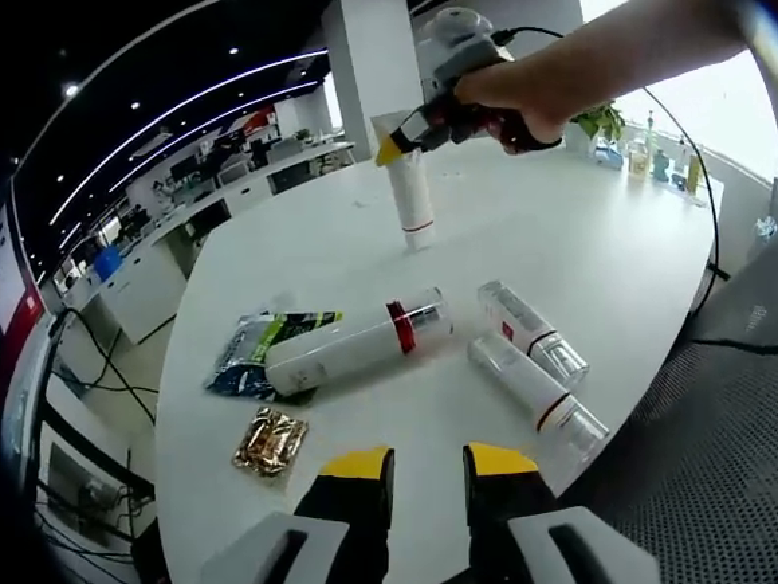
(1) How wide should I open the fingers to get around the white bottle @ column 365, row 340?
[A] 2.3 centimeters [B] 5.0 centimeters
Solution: B
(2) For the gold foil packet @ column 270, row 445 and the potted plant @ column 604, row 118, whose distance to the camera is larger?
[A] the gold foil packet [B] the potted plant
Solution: B
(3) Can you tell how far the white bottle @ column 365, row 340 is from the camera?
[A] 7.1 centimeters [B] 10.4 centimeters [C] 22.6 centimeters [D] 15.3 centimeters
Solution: C
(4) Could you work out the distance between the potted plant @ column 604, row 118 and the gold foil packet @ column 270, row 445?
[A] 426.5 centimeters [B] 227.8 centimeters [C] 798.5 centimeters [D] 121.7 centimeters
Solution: D
